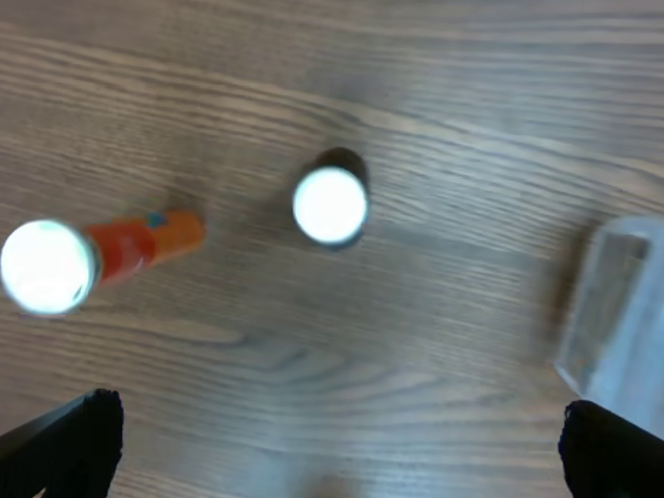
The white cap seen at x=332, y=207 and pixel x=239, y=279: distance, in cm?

14.1

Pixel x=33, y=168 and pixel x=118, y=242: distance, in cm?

15.6

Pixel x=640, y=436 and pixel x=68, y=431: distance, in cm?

9.6

